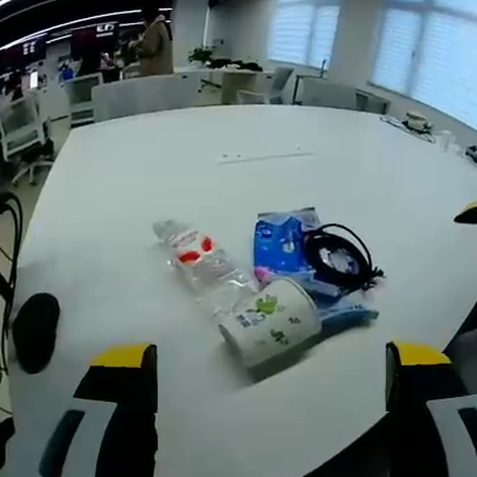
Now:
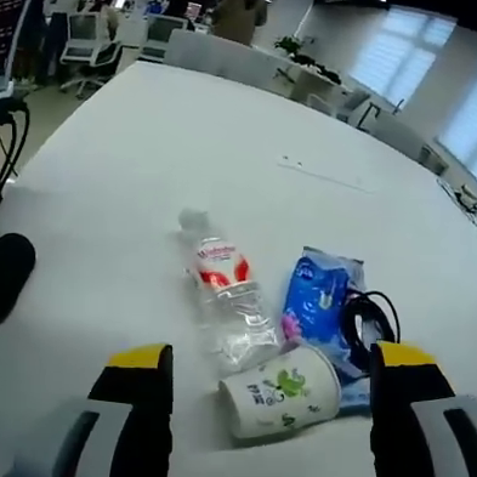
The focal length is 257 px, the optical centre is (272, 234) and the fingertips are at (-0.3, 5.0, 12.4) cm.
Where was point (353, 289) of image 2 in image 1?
[310, 230]
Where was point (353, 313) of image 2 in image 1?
[317, 248]
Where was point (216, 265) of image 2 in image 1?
[187, 247]
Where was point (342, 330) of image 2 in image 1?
[307, 262]
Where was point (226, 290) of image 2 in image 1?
[199, 260]
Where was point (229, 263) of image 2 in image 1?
[196, 242]
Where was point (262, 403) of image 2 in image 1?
[250, 325]
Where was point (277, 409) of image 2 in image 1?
[263, 327]
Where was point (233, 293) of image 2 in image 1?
[204, 259]
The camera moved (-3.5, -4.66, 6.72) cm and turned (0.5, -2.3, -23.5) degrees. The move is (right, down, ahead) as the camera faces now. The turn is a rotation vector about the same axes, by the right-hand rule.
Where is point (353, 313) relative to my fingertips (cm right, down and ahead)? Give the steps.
Same point in image 1: (317, 248)
Lens distortion: too large to triangulate
Estimated depth ~ 27.8 cm
Right of the camera ~ 9.4 cm
Down from the camera ~ 9.2 cm
From the fingertips = (right, down, depth) - fingertips = (9.4, 9.2, 27.8) - (-0.3, 5.0, 12.4) = (9.7, 4.2, 15.4) cm
Between the fingers? no
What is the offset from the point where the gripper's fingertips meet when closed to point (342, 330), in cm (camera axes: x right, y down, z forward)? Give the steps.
Same point in image 1: (307, 262)
Lens distortion: too large to triangulate
Estimated depth ~ 25.1 cm
Right of the camera ~ 7.4 cm
Down from the camera ~ 10.1 cm
From the fingertips = (right, down, depth) - fingertips = (7.4, 10.1, 25.1) - (-0.3, 5.0, 12.4) = (7.7, 5.1, 12.7) cm
Between the fingers? no
